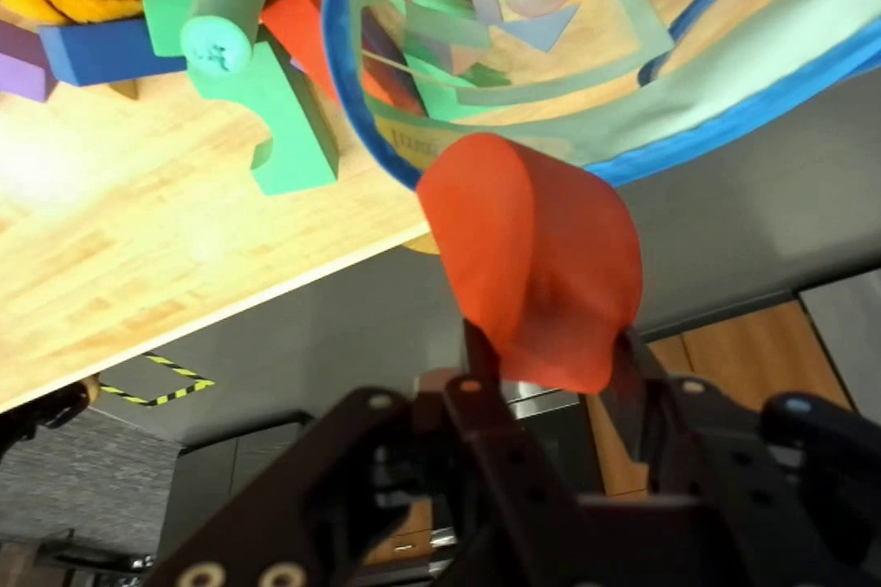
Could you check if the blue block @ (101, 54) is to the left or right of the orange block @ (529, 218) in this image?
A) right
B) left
B
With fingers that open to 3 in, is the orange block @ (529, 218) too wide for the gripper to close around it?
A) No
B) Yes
A
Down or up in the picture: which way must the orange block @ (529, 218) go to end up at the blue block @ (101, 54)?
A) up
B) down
A
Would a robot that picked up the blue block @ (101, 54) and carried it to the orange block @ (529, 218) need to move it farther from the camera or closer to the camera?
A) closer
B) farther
A
